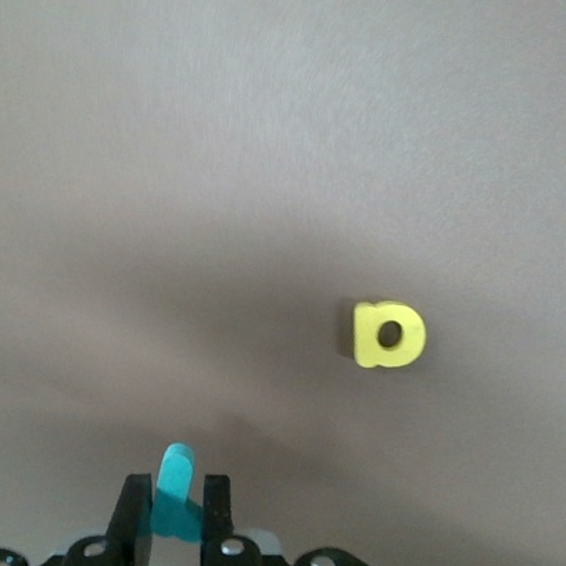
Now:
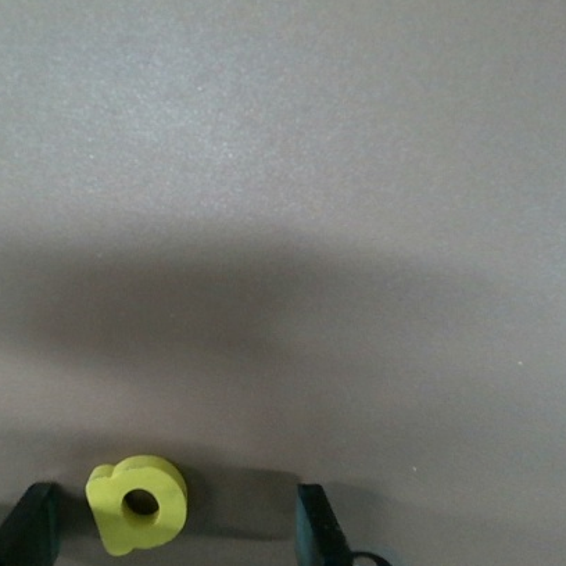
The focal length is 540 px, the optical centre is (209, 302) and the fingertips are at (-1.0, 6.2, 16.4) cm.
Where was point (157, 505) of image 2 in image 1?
[403, 336]
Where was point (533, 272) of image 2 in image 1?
out of view
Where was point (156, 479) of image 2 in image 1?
[406, 315]
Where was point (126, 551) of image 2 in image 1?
[372, 365]
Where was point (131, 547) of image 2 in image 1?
[375, 363]
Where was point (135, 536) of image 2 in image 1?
[381, 356]
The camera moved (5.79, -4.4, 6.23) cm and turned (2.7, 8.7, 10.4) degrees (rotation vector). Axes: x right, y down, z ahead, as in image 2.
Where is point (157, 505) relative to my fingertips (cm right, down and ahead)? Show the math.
Match in image 1: (403, 336)
Lens distortion: small
With the camera's turn undone = (403, 336) rotated by (-2.7, -8.7, -10.4) degrees = (320, 333)
Parallax in y = 333 - 505 = -172 px
Pixels from centre = 333 - 302 = 31 px
Depth = (focal length * move down - pixels from centre * move ahead) / parallax = (540 * (-4.4) - 31 * 6.23) / (-172) = (-2376 - 193.13) / (-172) = -2569.13 / (-172) = 14.9 cm
Right of the camera = (x - centre x) * depth / focal length = (157 - 209) * 14.9 / 540 = -1.4 cm
Down from the camera = (y - centre y) * depth / focal length = (505 - 302) * 14.9 / 540 = 5.6 cm
From the fingertips = (right, down, depth) - fingertips = (-1.4, 5.6, 14.9) - (-1.0, 6.2, 16.4) = (-0.4, -0.6, -1.5) cm
Between the fingers? yes
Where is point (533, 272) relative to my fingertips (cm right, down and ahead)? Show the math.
Match in image 1: out of view, so can't triangulate
Estimated depth ~ 14.8 cm
Right of the camera = (x - centre x) * depth / focal length = (533 - 209) * 14.8 / 540 = 8.9 cm
Down from the camera = (y - centre y) * depth / focal length = (272 - 302) * 14.8 / 540 = -0.8 cm
From the fingertips = (right, down, depth) - fingertips = (8.9, -0.8, 14.8) - (-1.0, 6.2, 16.4) = (9.9, -7.0, -1.6) cm
Between the fingers? no
